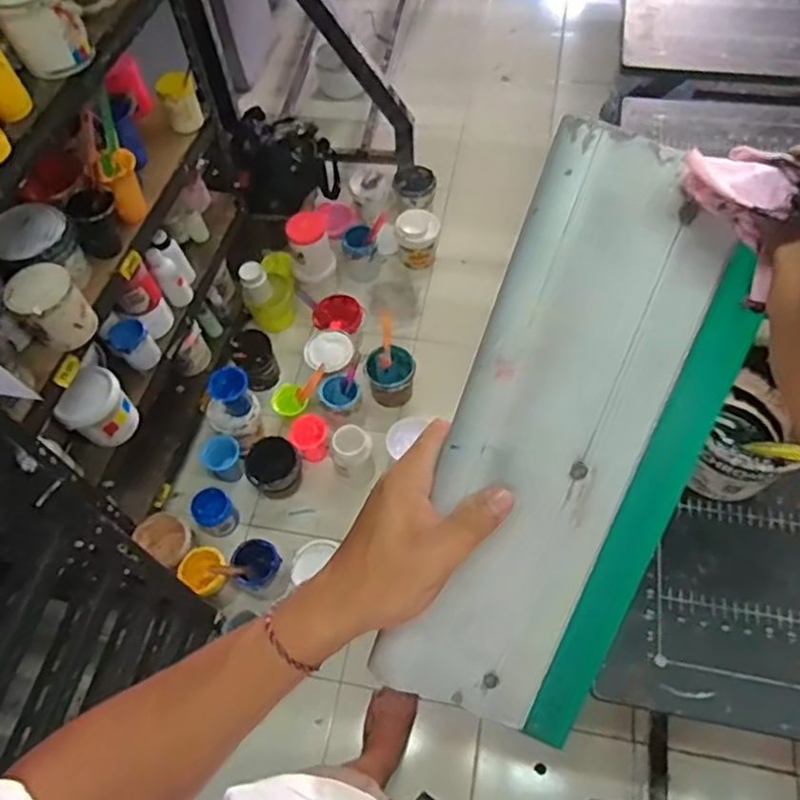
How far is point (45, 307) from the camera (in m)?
1.034
